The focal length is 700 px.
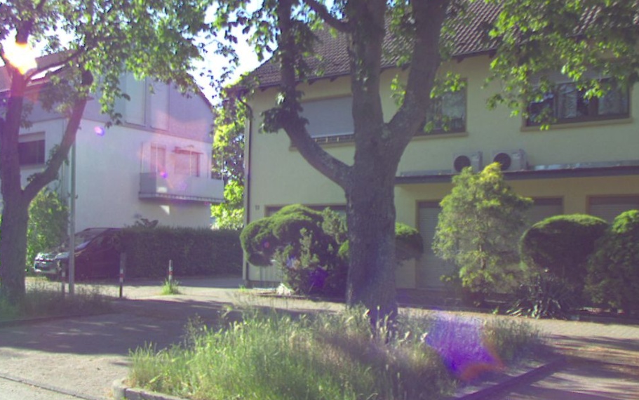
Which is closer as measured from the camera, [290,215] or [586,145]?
[586,145]

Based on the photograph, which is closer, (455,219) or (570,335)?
(570,335)

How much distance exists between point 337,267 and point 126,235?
10226mm

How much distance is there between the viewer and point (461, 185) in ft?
50.2

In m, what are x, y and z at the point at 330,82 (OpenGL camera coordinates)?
(0.25, 3.15, -19.56)

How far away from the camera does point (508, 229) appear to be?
14674 mm

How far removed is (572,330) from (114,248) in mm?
16230

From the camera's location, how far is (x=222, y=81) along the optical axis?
1542cm

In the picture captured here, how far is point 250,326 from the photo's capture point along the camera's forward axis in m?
12.4

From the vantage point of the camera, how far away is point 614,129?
16.4m

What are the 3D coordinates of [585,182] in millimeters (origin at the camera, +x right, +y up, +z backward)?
(5787, 373, -16399)

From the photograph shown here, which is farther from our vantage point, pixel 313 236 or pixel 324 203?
pixel 324 203

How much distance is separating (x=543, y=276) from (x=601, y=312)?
236 cm

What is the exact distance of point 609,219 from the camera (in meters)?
16.5

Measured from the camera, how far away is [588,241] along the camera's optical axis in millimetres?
14467

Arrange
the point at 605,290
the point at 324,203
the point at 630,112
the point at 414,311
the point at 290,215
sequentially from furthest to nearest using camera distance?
the point at 324,203 → the point at 290,215 → the point at 630,112 → the point at 605,290 → the point at 414,311

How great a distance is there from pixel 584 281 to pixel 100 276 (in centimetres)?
1557

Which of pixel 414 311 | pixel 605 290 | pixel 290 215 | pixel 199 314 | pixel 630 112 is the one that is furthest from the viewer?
pixel 290 215

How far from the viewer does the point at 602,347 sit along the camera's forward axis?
10.9 metres

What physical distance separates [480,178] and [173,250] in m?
13.5

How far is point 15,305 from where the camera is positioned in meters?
12.7

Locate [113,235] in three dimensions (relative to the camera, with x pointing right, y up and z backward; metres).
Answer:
(-7.35, -1.23, -24.28)

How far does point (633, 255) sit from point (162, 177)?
2134 centimetres
